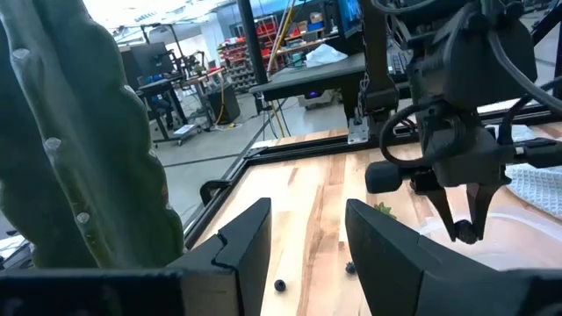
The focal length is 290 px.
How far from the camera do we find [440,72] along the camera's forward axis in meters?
0.242

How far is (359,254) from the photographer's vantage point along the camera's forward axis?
0.091 metres

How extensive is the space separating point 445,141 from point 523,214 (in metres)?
0.323

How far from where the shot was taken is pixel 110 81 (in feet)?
0.537

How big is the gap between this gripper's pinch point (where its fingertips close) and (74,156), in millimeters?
130

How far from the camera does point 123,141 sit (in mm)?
173

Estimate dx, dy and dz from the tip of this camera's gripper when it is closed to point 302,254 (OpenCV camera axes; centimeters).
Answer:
(2.9, 17.1, 46.6)

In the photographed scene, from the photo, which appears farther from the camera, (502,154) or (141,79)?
(141,79)

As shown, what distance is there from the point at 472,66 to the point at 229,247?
9.79 inches

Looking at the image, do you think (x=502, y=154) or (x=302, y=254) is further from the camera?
(x=302, y=254)

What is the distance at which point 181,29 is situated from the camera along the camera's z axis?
17.266 feet

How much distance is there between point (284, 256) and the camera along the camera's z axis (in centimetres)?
58.2

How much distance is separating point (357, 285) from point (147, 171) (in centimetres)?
40.7

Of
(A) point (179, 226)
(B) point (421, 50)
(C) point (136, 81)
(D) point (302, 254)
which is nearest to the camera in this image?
(A) point (179, 226)

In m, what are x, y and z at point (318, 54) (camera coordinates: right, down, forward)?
(0.204, -0.615, 1.653)

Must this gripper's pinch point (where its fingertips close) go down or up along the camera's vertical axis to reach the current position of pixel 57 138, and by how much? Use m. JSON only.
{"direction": "up", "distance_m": 0.030}

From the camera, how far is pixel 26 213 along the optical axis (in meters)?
0.159

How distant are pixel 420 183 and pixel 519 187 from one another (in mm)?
404

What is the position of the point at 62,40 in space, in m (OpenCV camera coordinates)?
(-0.121, -0.066, 0.154)

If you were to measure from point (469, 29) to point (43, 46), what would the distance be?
285 mm

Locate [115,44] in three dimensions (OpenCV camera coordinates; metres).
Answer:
(-0.098, -0.067, 0.164)

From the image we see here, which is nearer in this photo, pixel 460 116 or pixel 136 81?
pixel 460 116

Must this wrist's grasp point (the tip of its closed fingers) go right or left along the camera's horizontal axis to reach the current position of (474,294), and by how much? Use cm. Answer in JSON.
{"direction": "right", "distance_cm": 2.0}

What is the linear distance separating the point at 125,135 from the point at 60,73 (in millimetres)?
46

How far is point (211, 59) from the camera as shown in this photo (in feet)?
18.372

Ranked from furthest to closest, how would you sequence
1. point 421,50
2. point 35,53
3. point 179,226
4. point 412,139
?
point 412,139
point 421,50
point 179,226
point 35,53

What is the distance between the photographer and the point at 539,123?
821mm
